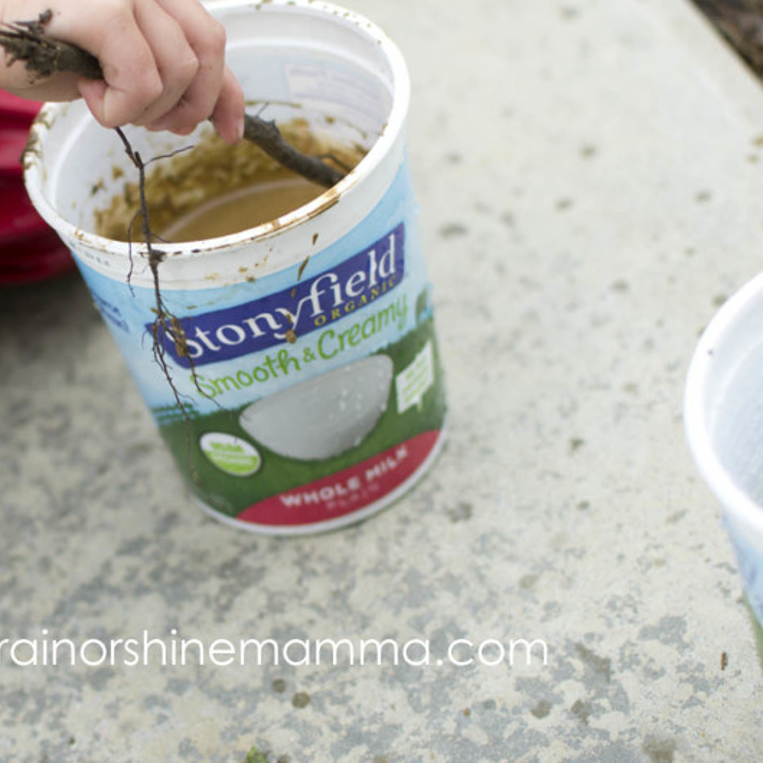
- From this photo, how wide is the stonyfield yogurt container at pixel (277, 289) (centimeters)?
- about 9.9 centimeters
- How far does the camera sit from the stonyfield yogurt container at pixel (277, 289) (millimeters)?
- about 519 millimeters
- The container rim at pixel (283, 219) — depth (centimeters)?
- about 50.4 centimeters
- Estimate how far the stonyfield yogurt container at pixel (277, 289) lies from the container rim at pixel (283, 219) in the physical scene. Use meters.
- about 0.024 meters
